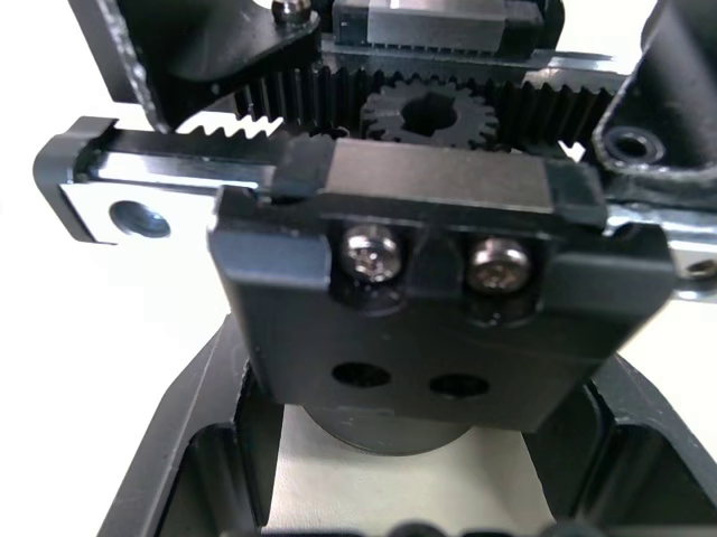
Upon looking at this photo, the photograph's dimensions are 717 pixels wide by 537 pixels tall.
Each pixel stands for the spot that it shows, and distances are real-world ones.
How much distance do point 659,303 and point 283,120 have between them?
0.061 metres

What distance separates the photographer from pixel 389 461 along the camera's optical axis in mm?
89

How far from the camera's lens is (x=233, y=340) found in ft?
0.230

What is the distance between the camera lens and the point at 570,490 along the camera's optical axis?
0.067 meters

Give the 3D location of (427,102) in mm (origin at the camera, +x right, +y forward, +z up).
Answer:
(11, 68, 25)

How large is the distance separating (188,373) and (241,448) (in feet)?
0.045

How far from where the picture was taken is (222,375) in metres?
0.066

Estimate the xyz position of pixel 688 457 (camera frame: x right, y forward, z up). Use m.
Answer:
(0.043, 0.056, -0.025)

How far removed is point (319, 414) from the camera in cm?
8.7

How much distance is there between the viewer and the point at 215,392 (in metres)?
0.063

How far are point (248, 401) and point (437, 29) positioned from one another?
0.220ft

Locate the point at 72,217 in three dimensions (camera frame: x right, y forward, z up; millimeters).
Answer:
(-40, 61, 7)

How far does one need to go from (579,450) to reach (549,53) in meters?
0.068

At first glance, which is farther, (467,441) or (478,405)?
(467,441)

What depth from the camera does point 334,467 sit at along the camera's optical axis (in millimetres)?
89

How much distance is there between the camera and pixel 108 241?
6.5 cm

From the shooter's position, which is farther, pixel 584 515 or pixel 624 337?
pixel 584 515

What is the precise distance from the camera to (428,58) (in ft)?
0.247
